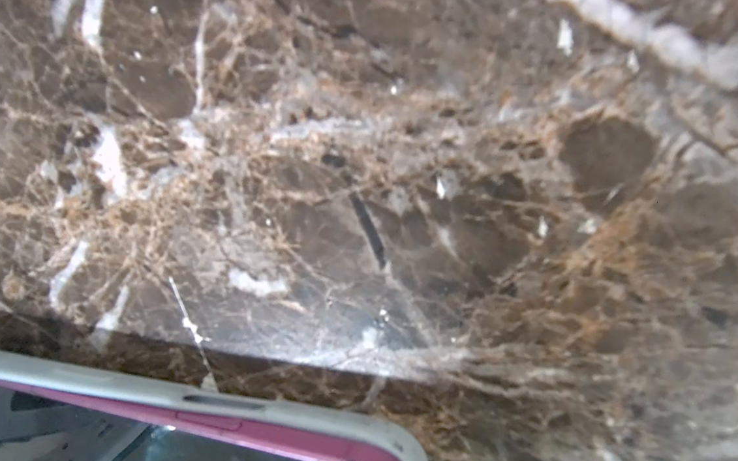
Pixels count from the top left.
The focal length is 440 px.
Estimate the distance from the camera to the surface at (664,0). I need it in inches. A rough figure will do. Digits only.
3

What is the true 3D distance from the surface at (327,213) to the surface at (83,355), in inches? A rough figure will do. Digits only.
3

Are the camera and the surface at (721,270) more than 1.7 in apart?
Yes.

